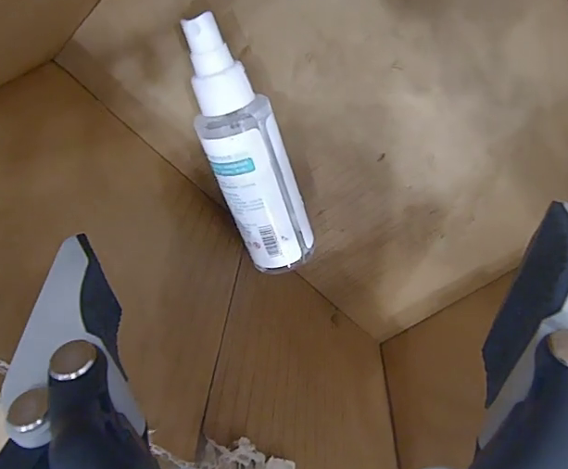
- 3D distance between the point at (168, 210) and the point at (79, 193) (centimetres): 4.8
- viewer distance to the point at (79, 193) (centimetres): 20.1
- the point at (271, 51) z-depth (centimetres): 22.7
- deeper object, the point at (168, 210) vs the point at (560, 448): point at (168, 210)
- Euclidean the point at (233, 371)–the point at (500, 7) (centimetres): 21.9
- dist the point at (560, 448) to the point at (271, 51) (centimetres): 21.1
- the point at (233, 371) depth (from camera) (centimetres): 21.5
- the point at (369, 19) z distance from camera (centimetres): 21.5
